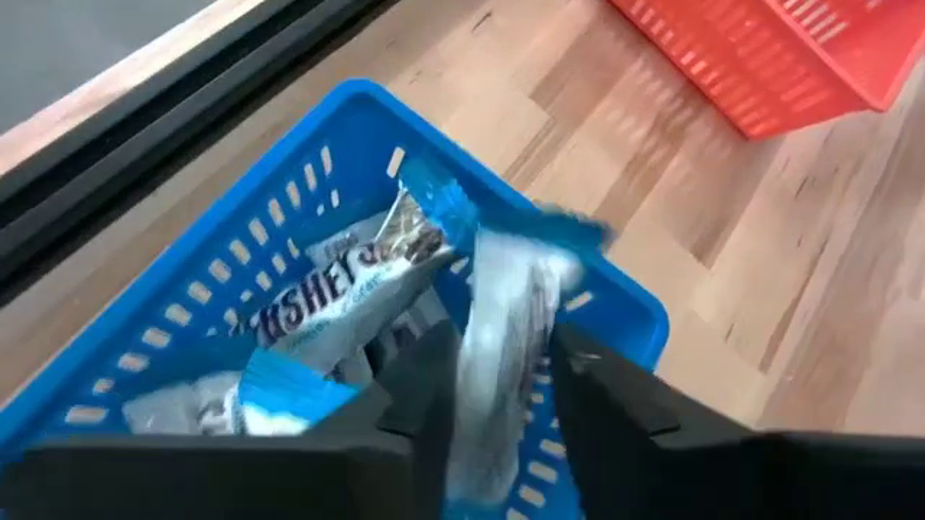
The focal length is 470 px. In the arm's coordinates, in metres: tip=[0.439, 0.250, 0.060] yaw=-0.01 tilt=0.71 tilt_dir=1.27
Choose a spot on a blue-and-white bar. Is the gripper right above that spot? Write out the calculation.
Blue-and-white bar: pixel (500, 325)
Spot straight below the gripper: (508, 345)
Error right in the picture ≈ -0.003 m
Error up in the picture ≈ 0.004 m
Picture right, in the arm's axes = (cos(yaw), sin(yaw)) = (cos(-0.01), sin(-0.01)) = (1.000, -0.010)
Picture up, in the arm's axes = (-sin(yaw), cos(yaw)) = (0.010, 1.000)
Move = error right * picture right + error up * picture up = -0.003 * (1.000, -0.010) + 0.004 * (0.010, 1.000) = (-0.003, 0.004) m
Target = tip + move = (0.439, 0.250) + (-0.003, 0.004) = (0.436, 0.254) m
Distance to move = sqrt((-0.003)^2 + 0.004^2) = 0.005 m
Lined up (within 0.02 m)? 0.005 < 0.02, so yes
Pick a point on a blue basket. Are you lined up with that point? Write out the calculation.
Blue basket: pixel (217, 275)
Spot straight below the gripper: (508, 345)
Error right in the picture ≈ -0.069 m
Error up in the picture ≈ 0.018 m
Picture right, in the arm's axes = (cos(yaw), sin(yaw)) = (cos(-0.01), sin(-0.01)) = (1.000, -0.010)
Picture up, in the arm's axes = (-sin(yaw), cos(yaw)) = (0.010, 1.000)
Move = error right * picture right + error up * picture up = -0.069 * (1.000, -0.010) + 0.018 * (0.010, 1.000) = (-0.069, 0.019) m
Target = tip + move = (0.439, 0.250) + (-0.069, 0.019) = (0.370, 0.269) m
Distance to move = sqrt((-0.069)^2 + 0.019^2) = 0.072 m
Lined up (within 0.02 m)? 0.072 >= 0.02, so no
